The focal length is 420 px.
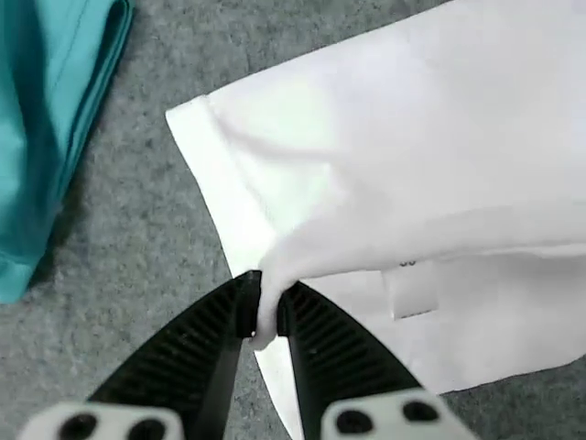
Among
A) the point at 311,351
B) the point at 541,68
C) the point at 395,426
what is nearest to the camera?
the point at 395,426

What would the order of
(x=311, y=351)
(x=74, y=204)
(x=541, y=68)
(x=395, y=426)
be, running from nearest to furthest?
1. (x=395, y=426)
2. (x=311, y=351)
3. (x=541, y=68)
4. (x=74, y=204)

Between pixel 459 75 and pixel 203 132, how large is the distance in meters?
0.11

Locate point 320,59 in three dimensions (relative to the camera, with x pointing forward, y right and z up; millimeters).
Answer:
(175, 16, 65)

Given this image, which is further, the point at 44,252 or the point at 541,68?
the point at 44,252

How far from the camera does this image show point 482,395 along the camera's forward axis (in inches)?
7.29

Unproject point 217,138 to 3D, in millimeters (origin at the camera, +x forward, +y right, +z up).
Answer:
(178, -28, 32)

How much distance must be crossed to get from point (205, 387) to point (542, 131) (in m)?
0.16

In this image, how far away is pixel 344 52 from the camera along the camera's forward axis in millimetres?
174

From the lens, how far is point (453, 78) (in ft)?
0.55

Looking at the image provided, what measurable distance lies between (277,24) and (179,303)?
131 millimetres

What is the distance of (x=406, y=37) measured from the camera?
170mm

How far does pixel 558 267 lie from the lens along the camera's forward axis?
0.16 meters

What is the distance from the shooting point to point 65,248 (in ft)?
0.64

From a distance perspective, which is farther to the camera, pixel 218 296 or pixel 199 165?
pixel 199 165

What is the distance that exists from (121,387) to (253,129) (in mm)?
118

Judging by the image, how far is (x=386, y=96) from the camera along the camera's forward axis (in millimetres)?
170

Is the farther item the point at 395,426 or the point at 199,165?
the point at 199,165

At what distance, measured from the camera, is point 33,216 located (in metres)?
0.18

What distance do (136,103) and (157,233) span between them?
0.193ft

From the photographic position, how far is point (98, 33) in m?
0.18

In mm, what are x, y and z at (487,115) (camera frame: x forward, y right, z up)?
(166, 81, 40)
